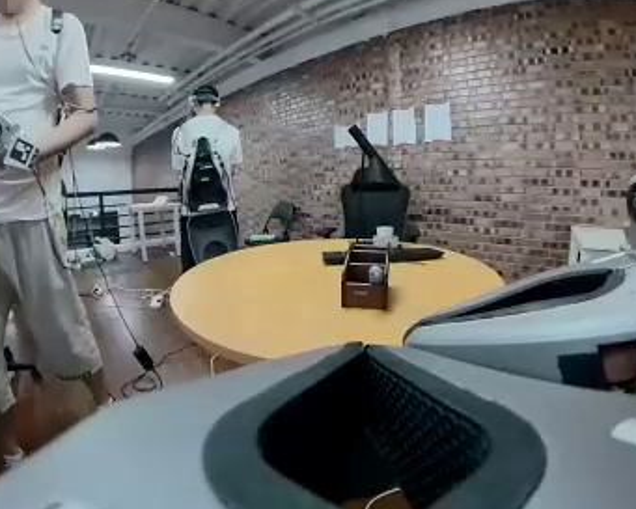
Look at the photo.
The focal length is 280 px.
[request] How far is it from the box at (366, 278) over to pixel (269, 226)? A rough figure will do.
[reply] ~2.9 metres
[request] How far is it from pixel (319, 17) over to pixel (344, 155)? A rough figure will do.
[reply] ~1.3 metres
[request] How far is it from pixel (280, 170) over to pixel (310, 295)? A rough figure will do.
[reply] ~2.7 metres
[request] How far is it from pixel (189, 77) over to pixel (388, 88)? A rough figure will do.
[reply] ~3.1 metres
